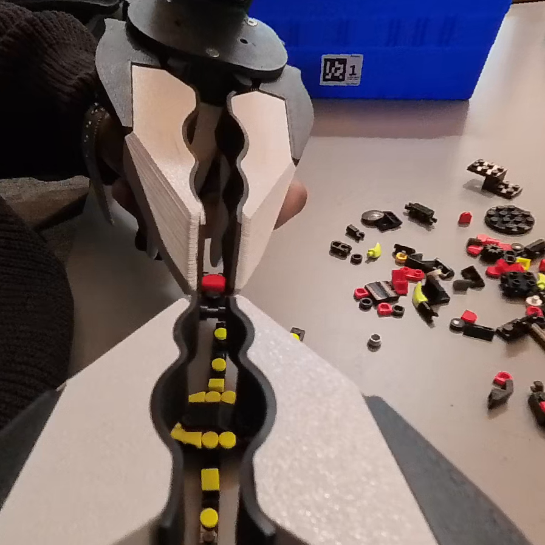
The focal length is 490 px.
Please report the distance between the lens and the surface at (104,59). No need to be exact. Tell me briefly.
Roughly 20 cm.
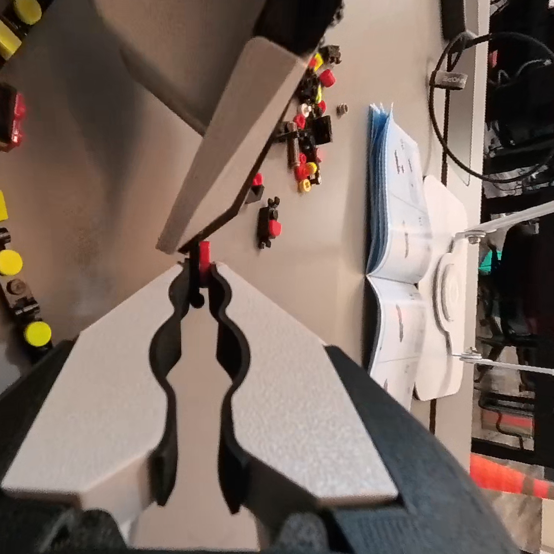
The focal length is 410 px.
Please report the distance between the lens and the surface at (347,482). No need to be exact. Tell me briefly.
Roughly 7 cm.
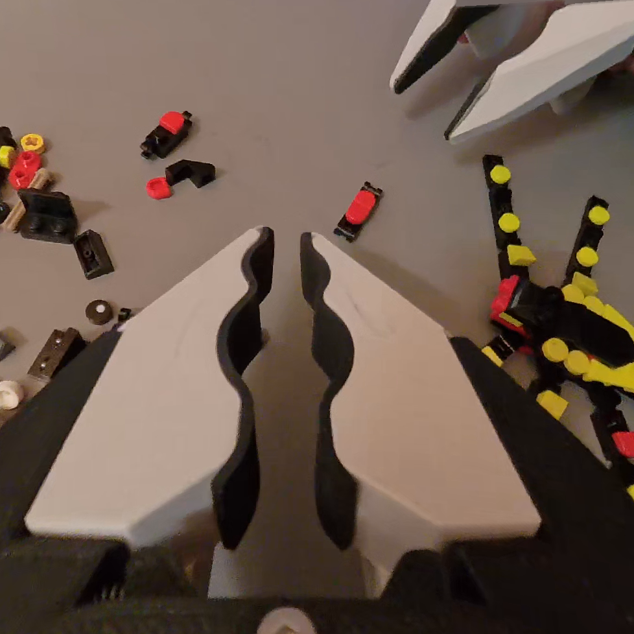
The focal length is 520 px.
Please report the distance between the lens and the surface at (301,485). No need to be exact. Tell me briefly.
Roughly 16 cm.
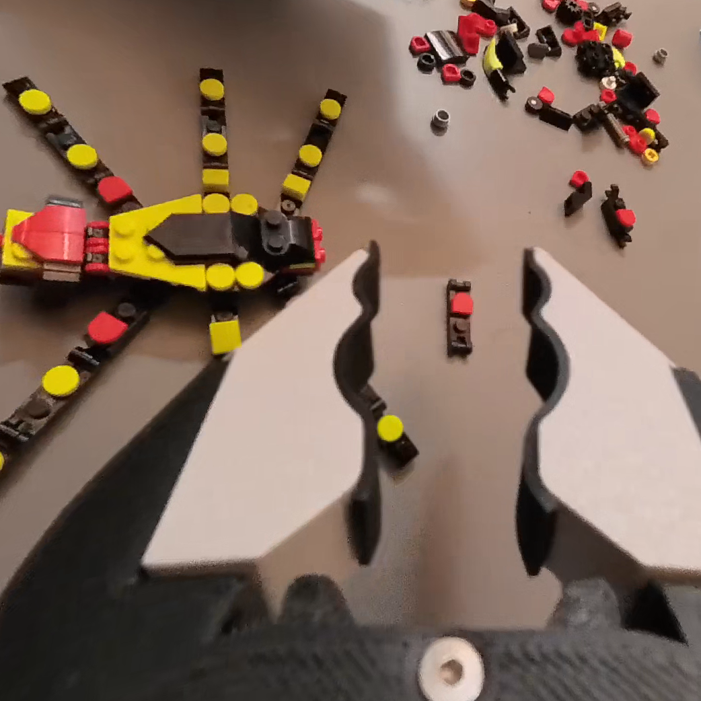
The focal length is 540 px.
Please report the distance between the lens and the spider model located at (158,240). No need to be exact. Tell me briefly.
Roughly 16 cm.
